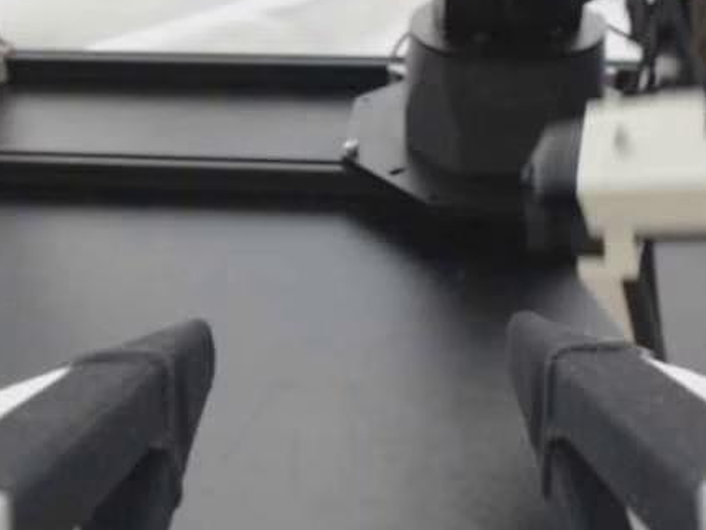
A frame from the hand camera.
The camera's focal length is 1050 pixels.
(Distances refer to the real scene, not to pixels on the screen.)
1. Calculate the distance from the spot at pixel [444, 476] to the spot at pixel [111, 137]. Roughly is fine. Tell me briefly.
roughly 40 cm
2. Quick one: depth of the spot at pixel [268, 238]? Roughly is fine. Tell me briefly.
63 cm.
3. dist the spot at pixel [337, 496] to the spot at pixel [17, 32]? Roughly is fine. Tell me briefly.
Roughly 63 cm in a straight line.
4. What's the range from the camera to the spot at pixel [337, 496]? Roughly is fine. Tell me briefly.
Estimated at 45 cm.
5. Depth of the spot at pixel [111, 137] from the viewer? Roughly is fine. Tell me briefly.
Around 75 cm.
